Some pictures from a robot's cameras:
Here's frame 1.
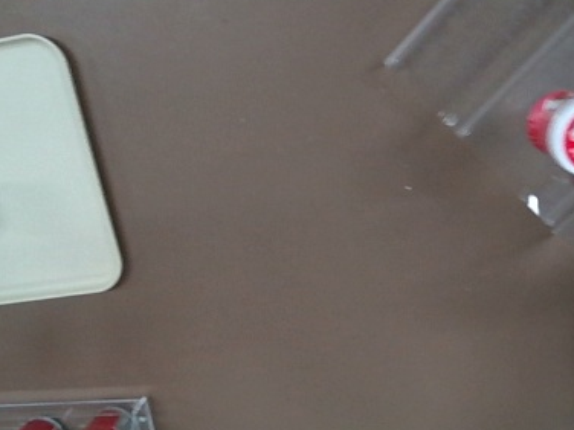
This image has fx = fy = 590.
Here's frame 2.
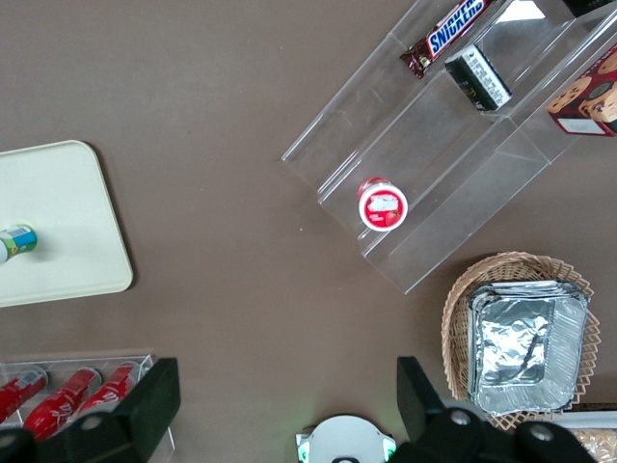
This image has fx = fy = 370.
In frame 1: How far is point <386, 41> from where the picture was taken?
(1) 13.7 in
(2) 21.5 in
(2) 21.5 in
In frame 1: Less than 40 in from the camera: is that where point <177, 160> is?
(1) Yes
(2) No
(1) Yes
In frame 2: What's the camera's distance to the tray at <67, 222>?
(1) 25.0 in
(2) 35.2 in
(1) 25.0 in
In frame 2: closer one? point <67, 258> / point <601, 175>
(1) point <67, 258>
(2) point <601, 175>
(2) point <601, 175>
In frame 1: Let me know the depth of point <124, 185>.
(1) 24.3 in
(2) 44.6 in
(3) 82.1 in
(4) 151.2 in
(1) 24.3 in
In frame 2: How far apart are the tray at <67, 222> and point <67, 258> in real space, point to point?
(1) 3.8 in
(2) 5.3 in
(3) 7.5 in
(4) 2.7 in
(4) 2.7 in
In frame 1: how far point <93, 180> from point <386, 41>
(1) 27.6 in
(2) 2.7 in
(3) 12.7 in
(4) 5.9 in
(3) 12.7 in
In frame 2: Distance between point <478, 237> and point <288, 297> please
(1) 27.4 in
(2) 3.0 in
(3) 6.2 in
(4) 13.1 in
(4) 13.1 in
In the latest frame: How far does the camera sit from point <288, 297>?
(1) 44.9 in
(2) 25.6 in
(2) 25.6 in
